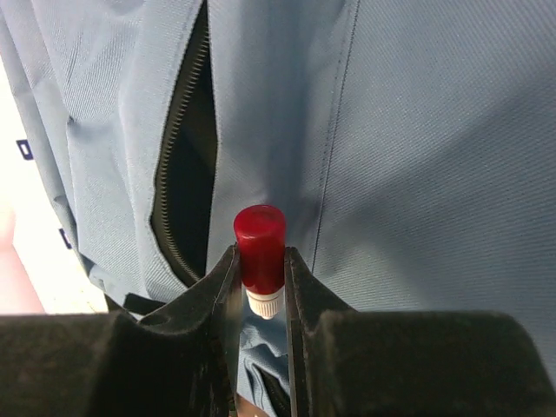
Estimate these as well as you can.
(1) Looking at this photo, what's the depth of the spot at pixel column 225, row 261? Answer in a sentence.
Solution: The camera is 12.3 centimeters from the spot at pixel column 225, row 261.
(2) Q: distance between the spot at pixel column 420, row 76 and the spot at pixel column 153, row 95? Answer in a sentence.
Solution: The distance is about 9.8 centimeters.
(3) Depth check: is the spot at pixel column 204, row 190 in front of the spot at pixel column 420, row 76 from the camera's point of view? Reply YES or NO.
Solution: NO
